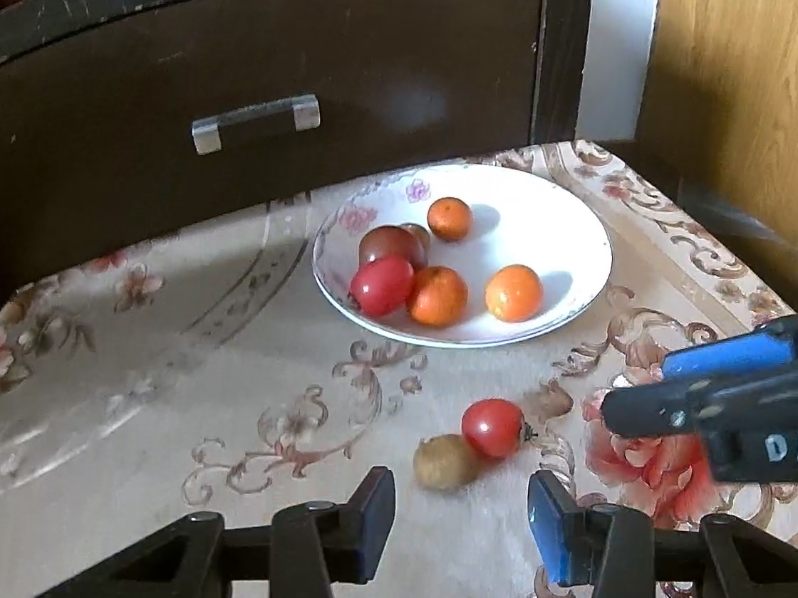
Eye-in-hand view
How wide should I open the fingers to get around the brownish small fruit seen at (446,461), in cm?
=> Approximately 3.0 centimetres.
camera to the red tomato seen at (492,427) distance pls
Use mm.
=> 243 millimetres.
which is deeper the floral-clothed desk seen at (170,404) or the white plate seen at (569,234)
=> The white plate.
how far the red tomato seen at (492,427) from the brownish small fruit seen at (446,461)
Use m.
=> Just about 0.027 metres.
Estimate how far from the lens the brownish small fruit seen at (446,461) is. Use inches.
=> Approximately 9.2 inches.
